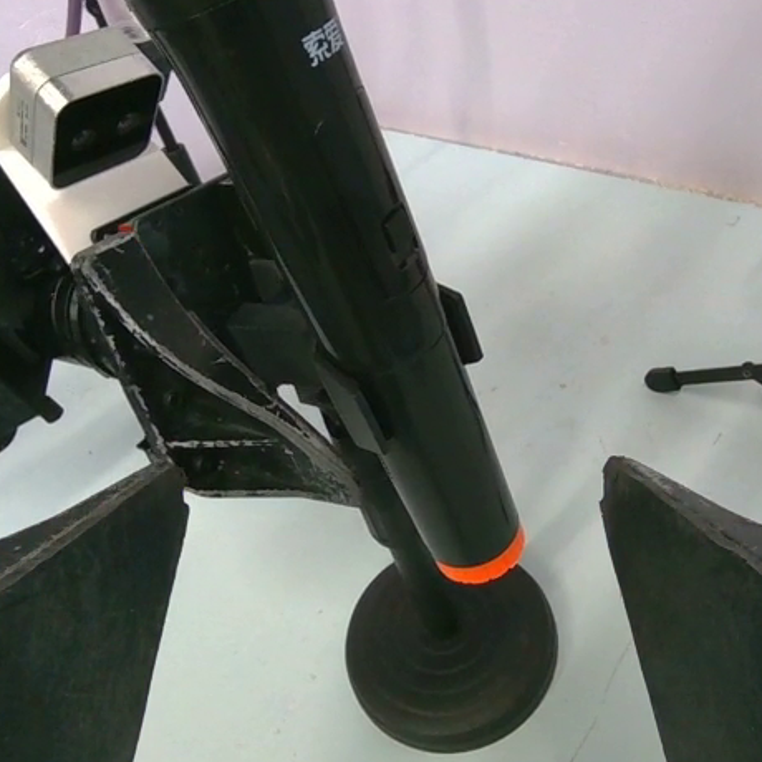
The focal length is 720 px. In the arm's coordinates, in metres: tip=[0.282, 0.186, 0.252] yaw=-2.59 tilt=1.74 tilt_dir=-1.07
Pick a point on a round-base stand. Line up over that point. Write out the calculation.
Round-base stand: pixel (449, 653)
Going straight down, the gripper lands: below the image
Error right in the image ≈ -0.028 m
Error up in the image ≈ 0.085 m
Image right, in the arm's axes = (cos(yaw), sin(yaw)) = (cos(-2.59), sin(-2.59)) = (-0.852, -0.524)
Image up, in the arm's axes = (-sin(yaw), cos(yaw)) = (0.524, -0.852)
Move = error right × image right + error up × image up = -0.028 × (-0.852, -0.524) + 0.085 × (0.524, -0.852) = (0.068, -0.058) m
New position = tip + move = (0.282, 0.186) + (0.068, -0.058) = (0.350, 0.128) m
Length of the move = √(0.068² + (-0.058)²) = 0.089 m
Lined up before moving (within 0.02 m)? 0.089 ≥ 0.02, so no
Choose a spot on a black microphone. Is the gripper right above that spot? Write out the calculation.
Black microphone: pixel (350, 274)
Going straight down, the gripper lands: below the image
Error right in the image ≈ -0.005 m
Error up in the image ≈ 0.045 m
Image right, in the arm's axes = (cos(yaw), sin(yaw)) = (cos(-2.59), sin(-2.59)) = (-0.852, -0.524)
Image up, in the arm's axes = (-sin(yaw), cos(yaw)) = (0.524, -0.852)
Move = error right × image right + error up × image up = -0.005 × (-0.852, -0.524) + 0.045 × (0.524, -0.852) = (0.028, -0.036) m
New position = tip + move = (0.282, 0.186) + (0.028, -0.036) = (0.310, 0.150) m
Length of the move = √(0.028² + (-0.036)²) = 0.046 m
Lined up (within 0.02 m)? 0.046 ≥ 0.02, so no
